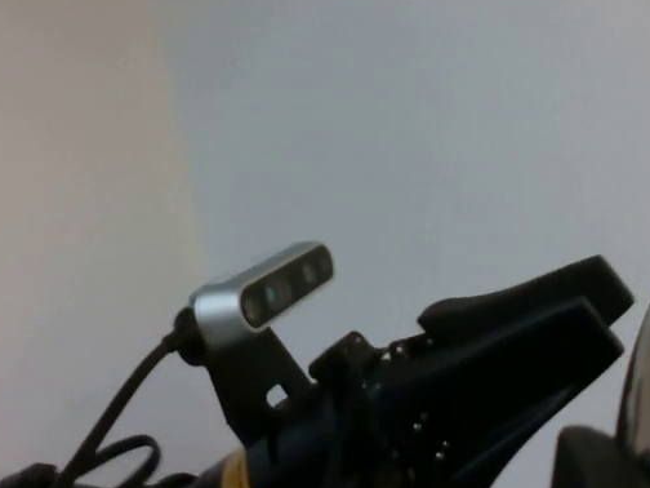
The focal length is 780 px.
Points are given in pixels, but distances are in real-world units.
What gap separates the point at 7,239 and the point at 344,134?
496mm

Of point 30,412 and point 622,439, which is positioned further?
point 30,412

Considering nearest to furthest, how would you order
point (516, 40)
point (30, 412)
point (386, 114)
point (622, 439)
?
point (622, 439) → point (516, 40) → point (386, 114) → point (30, 412)

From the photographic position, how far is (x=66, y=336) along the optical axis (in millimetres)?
1130

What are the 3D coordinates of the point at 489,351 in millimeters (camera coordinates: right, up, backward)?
(49, -32, -232)

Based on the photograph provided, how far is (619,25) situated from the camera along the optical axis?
74.7 cm

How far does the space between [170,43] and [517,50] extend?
1.839 feet

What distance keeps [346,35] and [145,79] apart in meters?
0.390

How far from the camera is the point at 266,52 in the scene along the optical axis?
1.054m

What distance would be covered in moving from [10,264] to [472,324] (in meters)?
0.983

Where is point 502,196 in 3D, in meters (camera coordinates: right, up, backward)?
(0.194, 0.051, -0.863)

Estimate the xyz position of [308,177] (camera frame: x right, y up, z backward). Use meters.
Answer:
(-0.022, 0.089, -1.048)

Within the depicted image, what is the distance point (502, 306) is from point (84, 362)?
100.6 centimetres

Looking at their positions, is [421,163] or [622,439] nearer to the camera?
[622,439]

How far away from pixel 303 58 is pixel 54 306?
19.68 inches

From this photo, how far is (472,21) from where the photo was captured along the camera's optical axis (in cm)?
84.6

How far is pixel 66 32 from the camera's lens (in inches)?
45.29

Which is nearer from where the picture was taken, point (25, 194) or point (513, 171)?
point (513, 171)

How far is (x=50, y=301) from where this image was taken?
3.673 feet

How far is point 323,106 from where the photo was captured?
100.7 cm

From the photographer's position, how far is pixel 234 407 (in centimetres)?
28.4

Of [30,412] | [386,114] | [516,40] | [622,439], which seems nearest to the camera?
[622,439]

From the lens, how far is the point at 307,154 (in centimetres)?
104.0
